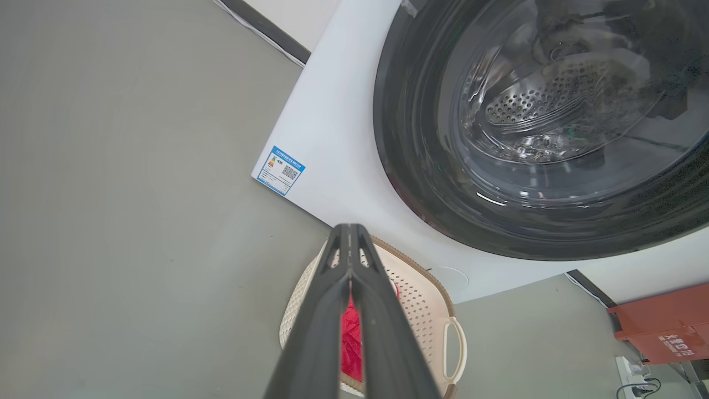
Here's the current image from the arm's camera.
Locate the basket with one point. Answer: (426, 299)
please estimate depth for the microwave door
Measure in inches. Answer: I don't see the microwave door anywhere in the frame.
